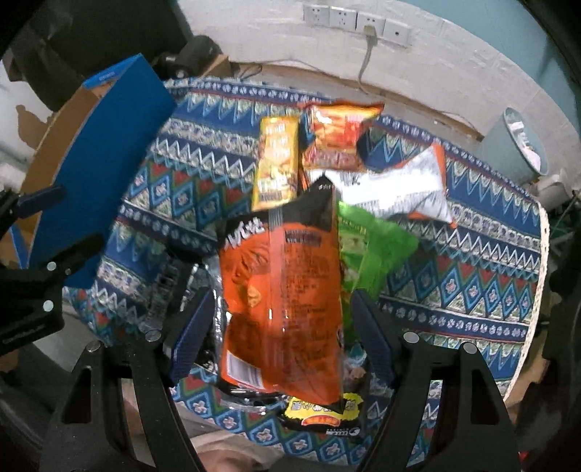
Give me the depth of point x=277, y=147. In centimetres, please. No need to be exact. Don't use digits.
Twenty-one centimetres.
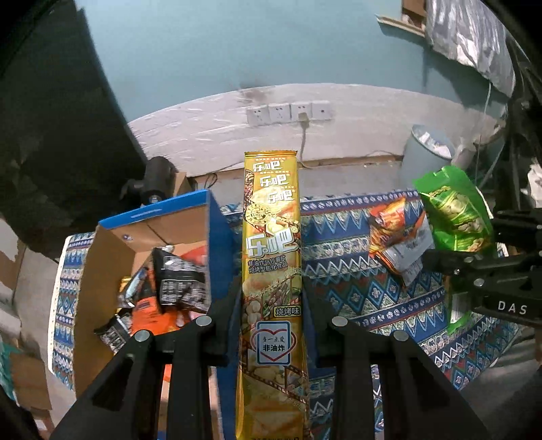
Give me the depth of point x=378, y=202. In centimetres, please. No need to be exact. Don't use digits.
Thirty-four centimetres.
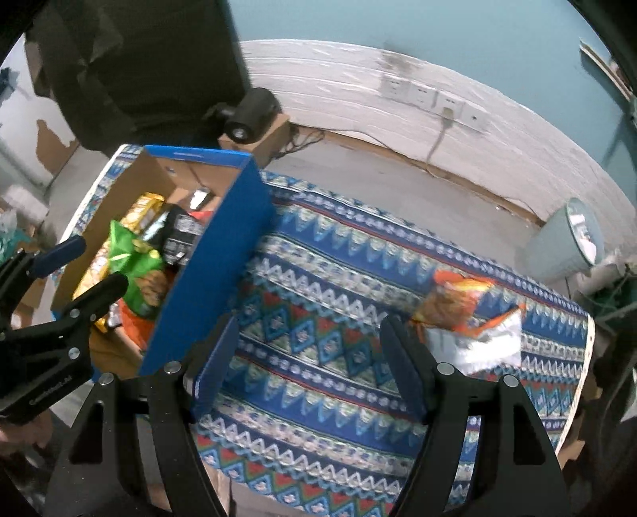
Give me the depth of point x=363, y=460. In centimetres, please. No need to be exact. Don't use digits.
Twenty-one centimetres.
